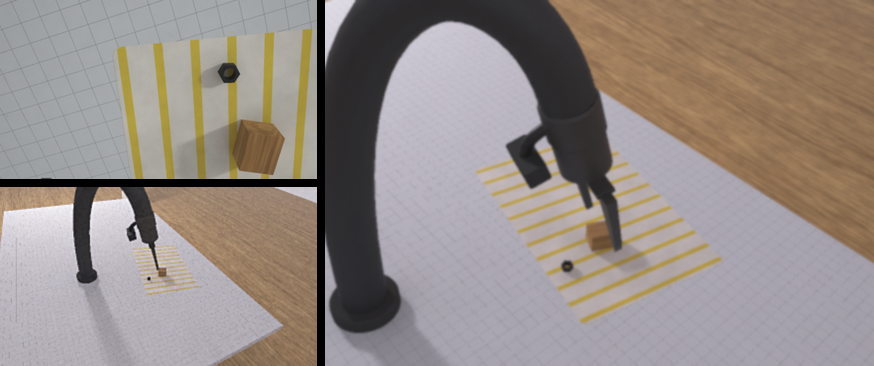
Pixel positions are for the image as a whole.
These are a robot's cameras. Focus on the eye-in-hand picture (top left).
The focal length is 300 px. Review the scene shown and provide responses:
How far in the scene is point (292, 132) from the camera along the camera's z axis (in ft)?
0.94

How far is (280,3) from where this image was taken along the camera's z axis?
0.25m

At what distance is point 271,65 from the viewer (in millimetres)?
266

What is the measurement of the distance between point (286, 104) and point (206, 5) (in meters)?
0.12

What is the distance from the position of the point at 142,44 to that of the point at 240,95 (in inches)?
4.00

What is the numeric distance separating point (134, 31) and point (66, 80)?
77mm

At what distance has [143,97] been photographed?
27.7 cm

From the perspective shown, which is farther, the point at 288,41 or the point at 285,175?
the point at 285,175

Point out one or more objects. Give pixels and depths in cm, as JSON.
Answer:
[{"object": "nut", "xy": [233, 76], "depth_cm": 26.4}, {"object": "block", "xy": [257, 147], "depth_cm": 26.1}]

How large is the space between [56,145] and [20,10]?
0.13m

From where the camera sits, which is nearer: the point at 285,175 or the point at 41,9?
the point at 41,9

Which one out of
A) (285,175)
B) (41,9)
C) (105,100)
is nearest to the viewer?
(41,9)

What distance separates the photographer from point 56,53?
0.864 feet

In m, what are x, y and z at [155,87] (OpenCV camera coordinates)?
(-0.003, -0.002, 0.273)

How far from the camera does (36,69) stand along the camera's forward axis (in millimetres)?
269

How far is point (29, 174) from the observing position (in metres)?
0.31

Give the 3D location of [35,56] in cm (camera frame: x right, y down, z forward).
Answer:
(-10.9, -3.0, 26.4)

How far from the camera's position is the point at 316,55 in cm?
26.2
